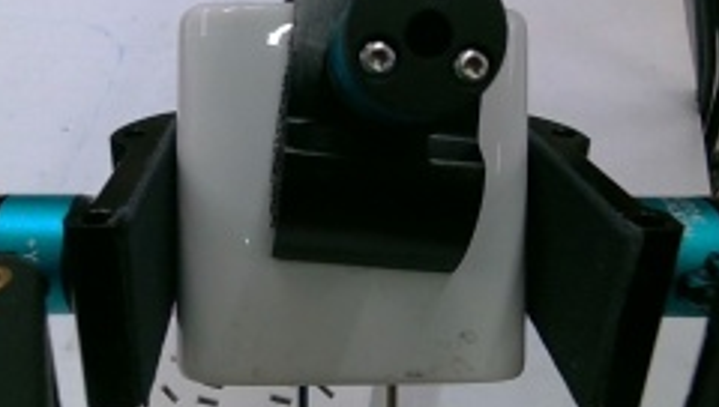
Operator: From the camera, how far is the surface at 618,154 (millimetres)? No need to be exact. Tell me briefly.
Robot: It's 319 mm away.
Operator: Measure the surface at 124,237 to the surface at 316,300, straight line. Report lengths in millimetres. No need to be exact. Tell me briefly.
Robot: Around 28 mm, point to point.
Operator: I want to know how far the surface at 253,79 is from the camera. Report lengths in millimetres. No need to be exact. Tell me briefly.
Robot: About 84 mm.
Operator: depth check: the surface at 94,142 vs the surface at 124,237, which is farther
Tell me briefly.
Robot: The surface at 94,142, I'd say.
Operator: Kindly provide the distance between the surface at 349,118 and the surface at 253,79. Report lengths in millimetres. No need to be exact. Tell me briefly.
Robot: That's roughly 15 mm.
